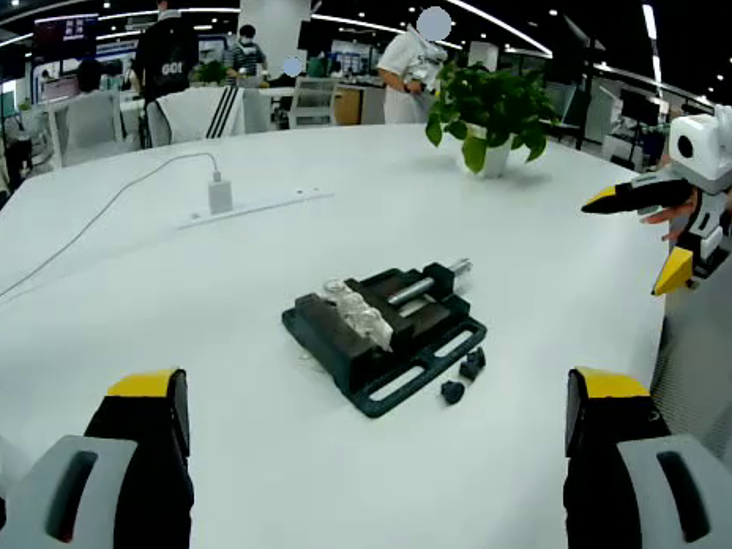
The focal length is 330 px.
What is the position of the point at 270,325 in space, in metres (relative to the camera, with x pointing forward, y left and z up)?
(0.306, 0.090, -0.050)

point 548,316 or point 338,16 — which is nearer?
point 548,316

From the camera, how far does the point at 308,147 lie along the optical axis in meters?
0.91

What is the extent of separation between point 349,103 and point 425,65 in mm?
3520

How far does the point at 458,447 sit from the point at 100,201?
0.72m

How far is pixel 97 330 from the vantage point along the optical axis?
254 mm

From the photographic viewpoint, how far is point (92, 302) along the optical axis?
0.28 meters

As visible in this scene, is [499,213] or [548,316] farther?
[499,213]

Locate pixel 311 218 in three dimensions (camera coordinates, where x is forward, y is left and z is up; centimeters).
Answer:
(51.1, 8.5, 8.7)

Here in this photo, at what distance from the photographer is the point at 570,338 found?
311 mm

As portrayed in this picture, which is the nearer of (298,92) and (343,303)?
(343,303)

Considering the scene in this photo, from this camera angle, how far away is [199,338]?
278 millimetres

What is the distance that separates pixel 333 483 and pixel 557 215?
0.67 m

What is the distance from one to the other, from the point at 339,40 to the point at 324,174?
554.5 cm

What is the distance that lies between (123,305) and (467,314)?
0.36 m

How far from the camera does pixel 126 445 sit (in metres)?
0.06

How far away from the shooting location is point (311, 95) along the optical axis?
9.322 feet

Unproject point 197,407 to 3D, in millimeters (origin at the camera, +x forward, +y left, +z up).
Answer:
(218, 126, -105)

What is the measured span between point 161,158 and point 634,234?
48.94 inches

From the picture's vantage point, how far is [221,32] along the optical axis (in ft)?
13.81

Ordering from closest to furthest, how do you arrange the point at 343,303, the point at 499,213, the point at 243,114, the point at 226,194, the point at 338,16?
1. the point at 343,303
2. the point at 226,194
3. the point at 499,213
4. the point at 243,114
5. the point at 338,16

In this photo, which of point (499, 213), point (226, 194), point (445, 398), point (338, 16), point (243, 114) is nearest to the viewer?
point (445, 398)

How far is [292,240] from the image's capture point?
1.475 feet
